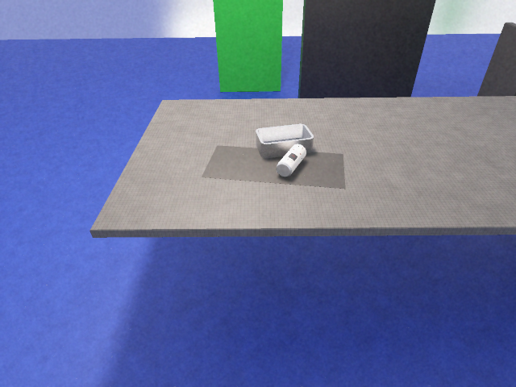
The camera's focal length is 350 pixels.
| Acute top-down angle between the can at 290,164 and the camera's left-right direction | 63 degrees |
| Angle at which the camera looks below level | 37 degrees |
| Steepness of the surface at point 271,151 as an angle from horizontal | 90 degrees |
